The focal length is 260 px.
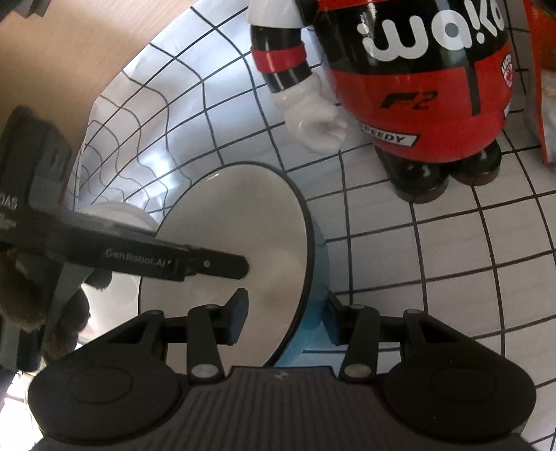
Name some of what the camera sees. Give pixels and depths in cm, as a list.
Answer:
- figurine (417, 86): 7.2 cm

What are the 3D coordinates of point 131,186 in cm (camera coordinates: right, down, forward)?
(-19.1, -6.0, 28.4)

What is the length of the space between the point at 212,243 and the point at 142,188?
18.3 cm

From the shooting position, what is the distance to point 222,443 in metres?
0.034

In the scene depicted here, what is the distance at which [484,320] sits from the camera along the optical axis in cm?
10.4

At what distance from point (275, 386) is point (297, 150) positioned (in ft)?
0.597

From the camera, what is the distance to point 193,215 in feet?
0.539

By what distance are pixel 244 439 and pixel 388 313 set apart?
12.5 centimetres

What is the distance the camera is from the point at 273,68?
90 millimetres

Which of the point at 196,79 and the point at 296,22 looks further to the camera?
the point at 196,79

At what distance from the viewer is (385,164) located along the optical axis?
0.167m

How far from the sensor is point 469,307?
11.2 cm

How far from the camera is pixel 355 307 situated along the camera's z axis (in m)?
0.095

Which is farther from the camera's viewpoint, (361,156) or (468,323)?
(361,156)

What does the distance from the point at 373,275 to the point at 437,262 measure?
0.042 metres

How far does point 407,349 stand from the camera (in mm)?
66

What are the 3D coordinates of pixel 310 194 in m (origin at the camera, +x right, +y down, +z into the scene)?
(0.023, -0.032, 0.208)
